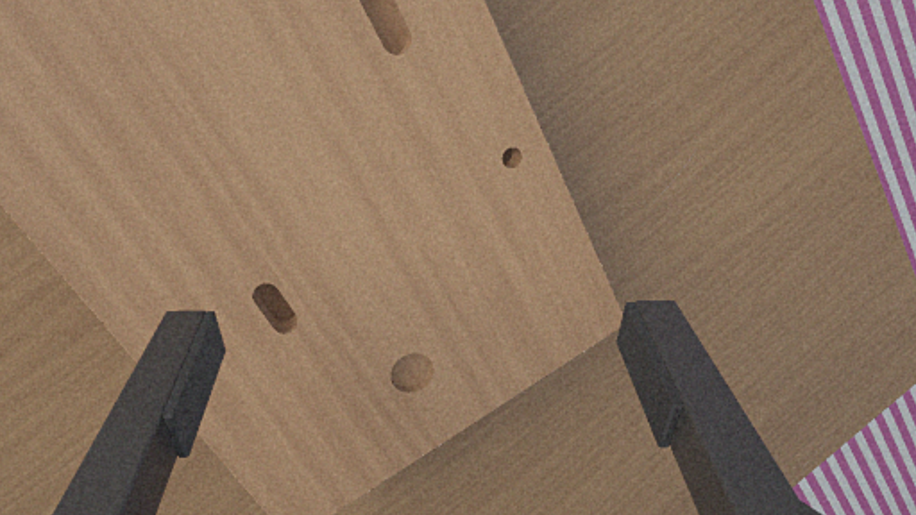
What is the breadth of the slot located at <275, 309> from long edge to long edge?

0.008 metres

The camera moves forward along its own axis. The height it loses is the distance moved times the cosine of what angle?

28°

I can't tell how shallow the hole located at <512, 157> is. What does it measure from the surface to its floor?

0.007 metres

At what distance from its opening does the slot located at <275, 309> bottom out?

0.009 metres

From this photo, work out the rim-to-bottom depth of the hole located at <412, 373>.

0.004 metres

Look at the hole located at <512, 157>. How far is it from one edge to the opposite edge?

0.007 metres

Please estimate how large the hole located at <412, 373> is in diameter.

0.015 metres

